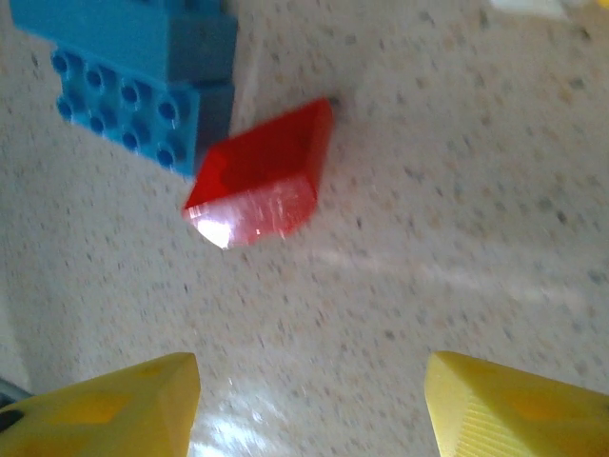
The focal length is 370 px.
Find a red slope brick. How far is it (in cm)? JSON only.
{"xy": [262, 181], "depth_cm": 10.0}
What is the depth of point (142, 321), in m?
0.223
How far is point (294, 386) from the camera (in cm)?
18.6
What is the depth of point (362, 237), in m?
0.134
